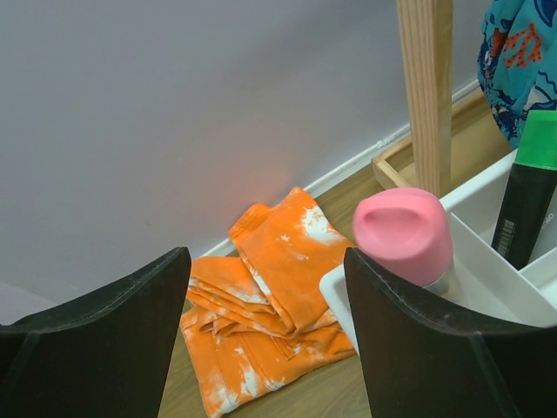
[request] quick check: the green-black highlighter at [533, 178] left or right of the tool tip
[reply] It's right for the green-black highlighter at [533, 178].
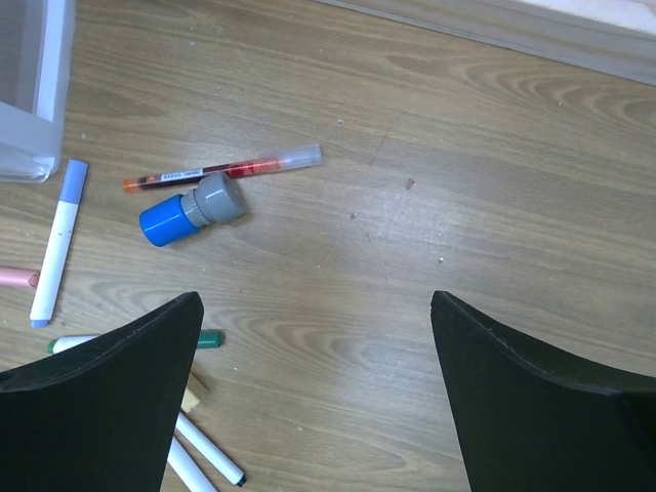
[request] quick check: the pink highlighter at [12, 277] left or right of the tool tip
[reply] It's left for the pink highlighter at [12, 277].
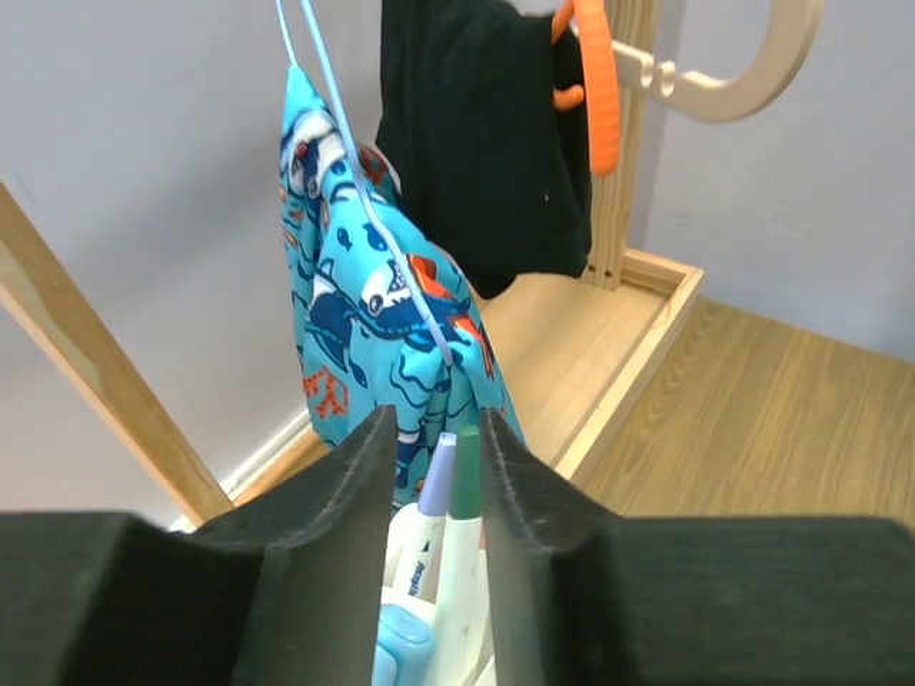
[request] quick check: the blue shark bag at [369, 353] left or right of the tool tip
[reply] It's left for the blue shark bag at [369, 353].
